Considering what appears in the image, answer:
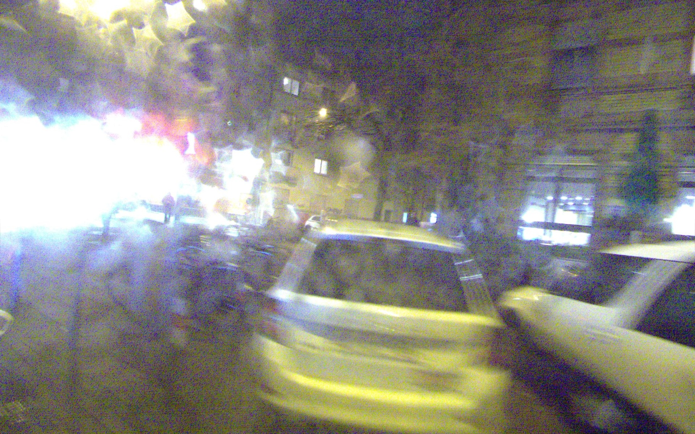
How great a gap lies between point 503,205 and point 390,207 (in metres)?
29.0

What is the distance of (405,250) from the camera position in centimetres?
243

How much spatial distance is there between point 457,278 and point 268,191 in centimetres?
3020

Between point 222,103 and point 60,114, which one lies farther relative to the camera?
point 60,114

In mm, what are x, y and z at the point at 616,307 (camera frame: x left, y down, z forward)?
(-1955, 570, 2609)

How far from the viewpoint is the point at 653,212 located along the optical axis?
7.37 metres

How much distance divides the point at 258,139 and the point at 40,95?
14.1m

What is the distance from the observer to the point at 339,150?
35.4m

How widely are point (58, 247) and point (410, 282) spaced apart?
8.22 metres

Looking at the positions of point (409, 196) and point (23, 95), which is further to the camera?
point (409, 196)

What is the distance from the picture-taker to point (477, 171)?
6.95m

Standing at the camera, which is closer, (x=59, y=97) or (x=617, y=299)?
(x=617, y=299)

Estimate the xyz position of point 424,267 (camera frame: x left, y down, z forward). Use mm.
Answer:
(-514, 264, 2429)

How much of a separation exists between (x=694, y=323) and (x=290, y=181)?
31.2 m

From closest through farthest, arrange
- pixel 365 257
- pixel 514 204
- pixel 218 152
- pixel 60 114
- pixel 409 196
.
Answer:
1. pixel 365 257
2. pixel 218 152
3. pixel 514 204
4. pixel 60 114
5. pixel 409 196

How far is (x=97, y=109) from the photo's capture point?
80.3ft

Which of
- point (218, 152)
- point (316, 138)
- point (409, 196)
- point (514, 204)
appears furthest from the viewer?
point (409, 196)

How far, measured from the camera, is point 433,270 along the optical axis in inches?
93.0

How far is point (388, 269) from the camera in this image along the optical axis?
2.75 meters

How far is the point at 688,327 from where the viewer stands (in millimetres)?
2119

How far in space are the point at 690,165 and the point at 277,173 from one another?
26934 mm

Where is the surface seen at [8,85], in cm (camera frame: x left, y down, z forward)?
(2162, -865, 2264)

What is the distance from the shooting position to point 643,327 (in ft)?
7.86
